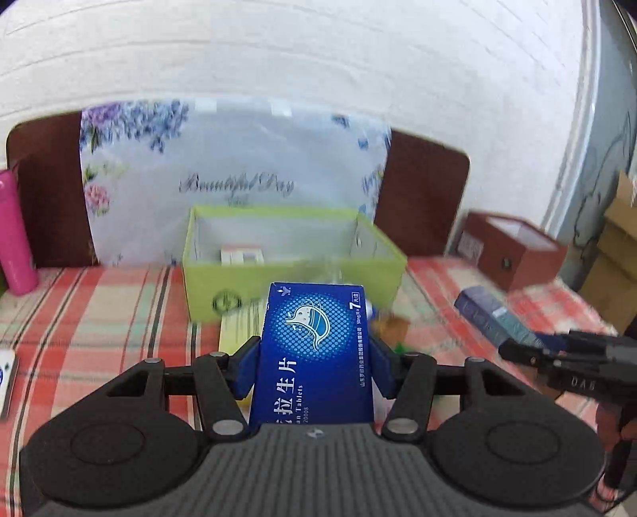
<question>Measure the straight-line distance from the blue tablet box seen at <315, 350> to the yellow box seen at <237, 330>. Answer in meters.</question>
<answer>about 0.203 meters</answer>
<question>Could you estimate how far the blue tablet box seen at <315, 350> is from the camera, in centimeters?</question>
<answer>about 12.8 centimeters</answer>
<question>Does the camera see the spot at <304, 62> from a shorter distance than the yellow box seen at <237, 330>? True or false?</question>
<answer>false</answer>
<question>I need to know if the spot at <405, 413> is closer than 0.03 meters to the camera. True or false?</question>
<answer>false</answer>
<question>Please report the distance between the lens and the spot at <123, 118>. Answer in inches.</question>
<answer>about 11.9 inches</answer>
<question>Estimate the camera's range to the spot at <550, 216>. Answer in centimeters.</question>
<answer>about 73.1 centimeters</answer>
